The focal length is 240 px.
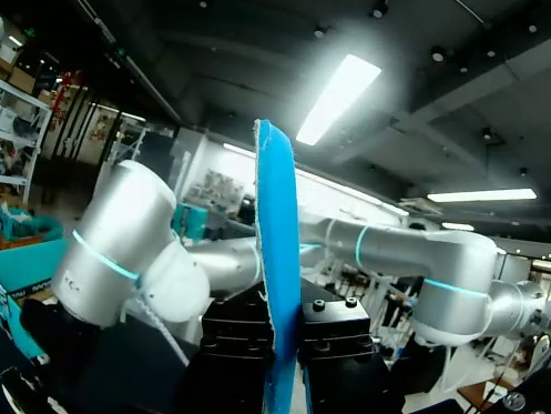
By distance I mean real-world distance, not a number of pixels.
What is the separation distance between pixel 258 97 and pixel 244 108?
571mm

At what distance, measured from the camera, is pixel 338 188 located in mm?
4259

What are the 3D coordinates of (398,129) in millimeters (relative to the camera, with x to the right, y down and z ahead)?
(1429, -892, 2352)

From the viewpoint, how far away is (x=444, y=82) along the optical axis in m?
1.441

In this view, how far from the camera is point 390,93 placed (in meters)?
2.113

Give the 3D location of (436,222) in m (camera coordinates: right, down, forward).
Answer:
(3.579, 0.392, 4.350)

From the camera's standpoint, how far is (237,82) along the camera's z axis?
122.02 inches

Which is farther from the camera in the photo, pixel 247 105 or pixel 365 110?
pixel 247 105

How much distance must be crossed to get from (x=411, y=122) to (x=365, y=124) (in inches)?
32.71

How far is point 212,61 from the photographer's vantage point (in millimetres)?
2756

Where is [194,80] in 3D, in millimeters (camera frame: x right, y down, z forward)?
(-1385, -2104, 3367)

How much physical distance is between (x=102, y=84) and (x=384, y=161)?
4.801m

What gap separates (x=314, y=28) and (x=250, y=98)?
6.099 ft

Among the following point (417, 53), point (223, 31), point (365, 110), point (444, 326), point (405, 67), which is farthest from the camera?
point (365, 110)

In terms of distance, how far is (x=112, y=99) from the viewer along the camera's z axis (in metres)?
2.760

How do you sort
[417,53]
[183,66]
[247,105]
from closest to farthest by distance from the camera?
[417,53]
[183,66]
[247,105]

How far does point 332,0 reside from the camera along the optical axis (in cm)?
132.2

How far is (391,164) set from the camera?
3.677 meters

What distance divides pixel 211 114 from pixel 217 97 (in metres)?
0.662

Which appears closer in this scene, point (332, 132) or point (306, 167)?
point (332, 132)

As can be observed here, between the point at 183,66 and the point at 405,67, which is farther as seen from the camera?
the point at 183,66

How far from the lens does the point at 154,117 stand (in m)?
3.656

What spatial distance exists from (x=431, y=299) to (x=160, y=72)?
368.9cm
